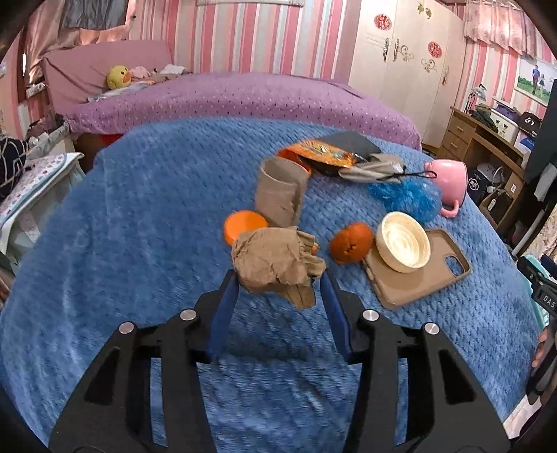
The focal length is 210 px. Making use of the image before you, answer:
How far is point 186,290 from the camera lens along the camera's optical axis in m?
0.14

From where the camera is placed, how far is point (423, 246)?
17.6cm

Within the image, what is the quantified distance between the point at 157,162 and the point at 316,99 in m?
0.86

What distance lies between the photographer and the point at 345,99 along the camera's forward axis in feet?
3.10

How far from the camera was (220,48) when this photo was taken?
2.00 meters

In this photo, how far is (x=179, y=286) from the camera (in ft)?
0.47

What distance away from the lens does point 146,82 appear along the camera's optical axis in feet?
4.12

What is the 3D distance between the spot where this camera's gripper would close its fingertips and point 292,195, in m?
0.08

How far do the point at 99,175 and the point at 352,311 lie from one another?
0.34 m

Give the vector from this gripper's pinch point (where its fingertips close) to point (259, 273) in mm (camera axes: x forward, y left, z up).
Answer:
(-22, 9, 8)

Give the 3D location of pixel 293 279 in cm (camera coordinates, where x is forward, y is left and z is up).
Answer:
(10.8, -0.8, -3.0)

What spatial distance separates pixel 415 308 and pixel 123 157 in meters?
0.41

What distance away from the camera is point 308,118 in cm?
86.4

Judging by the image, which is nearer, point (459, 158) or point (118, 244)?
point (118, 244)

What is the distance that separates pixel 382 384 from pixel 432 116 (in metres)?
3.05

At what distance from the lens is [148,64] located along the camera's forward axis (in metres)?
1.52

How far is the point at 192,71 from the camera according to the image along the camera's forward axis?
2.17 meters

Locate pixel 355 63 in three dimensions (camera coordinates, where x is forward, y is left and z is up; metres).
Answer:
(1.691, -0.797, 1.639)

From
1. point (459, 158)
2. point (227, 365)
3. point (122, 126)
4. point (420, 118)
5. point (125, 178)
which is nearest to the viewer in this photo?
point (227, 365)

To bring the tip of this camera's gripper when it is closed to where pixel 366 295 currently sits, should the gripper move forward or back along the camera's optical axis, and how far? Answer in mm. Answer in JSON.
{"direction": "forward", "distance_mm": 26}

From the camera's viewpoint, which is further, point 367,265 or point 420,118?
point 420,118

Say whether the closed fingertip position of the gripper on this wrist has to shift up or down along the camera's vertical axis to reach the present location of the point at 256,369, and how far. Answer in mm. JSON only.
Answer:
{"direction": "down", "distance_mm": 50}

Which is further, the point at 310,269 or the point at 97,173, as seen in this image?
the point at 97,173

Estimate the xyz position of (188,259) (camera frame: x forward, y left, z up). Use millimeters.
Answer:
(164, 74, -31)

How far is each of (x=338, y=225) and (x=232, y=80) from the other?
1388 mm

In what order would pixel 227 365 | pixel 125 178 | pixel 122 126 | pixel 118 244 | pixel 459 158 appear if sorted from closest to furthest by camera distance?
pixel 227 365
pixel 118 244
pixel 125 178
pixel 122 126
pixel 459 158

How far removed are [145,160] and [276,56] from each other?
272.0cm
